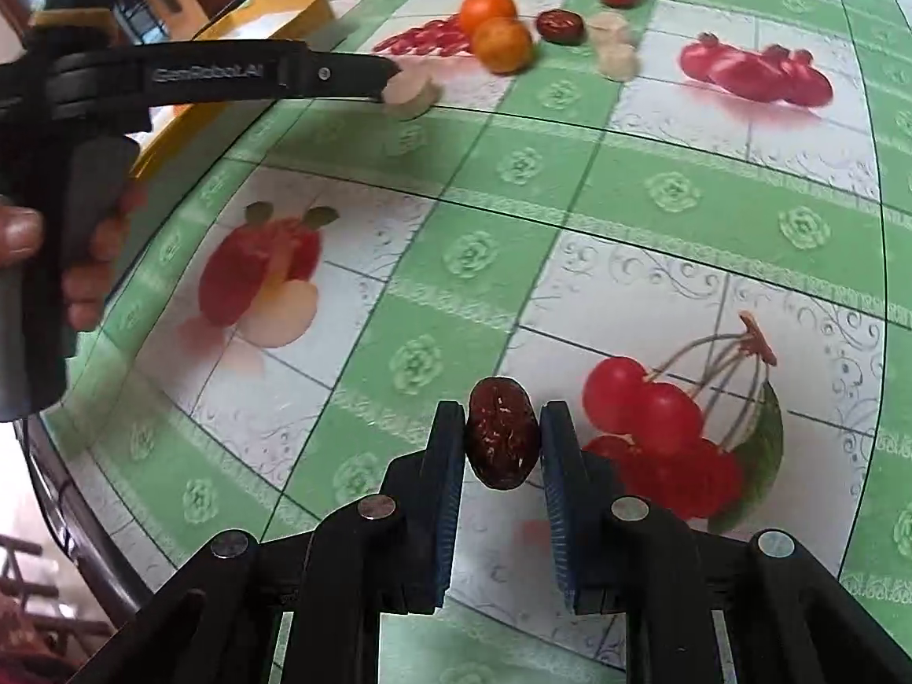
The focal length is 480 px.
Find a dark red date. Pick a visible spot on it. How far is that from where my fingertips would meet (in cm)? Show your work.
Where the fingertips would meet: at (500, 423), depth ≈ 12.9 cm
Dark red date: at (501, 432), depth ≈ 11.7 cm
Forward = object depth - fingertip depth = 11.7 - 12.9 = -1.2 cm
Right of the fingertips ≈ 0.0 cm
Down from the fingertips ≈ -0.1 cm
Total distance = √(forward² + right² + down²) = √((-1.2)² + 0.0² + (-0.1)²) = 1.2 cm
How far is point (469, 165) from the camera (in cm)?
21.9
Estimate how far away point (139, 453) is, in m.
0.182
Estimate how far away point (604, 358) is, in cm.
15.9
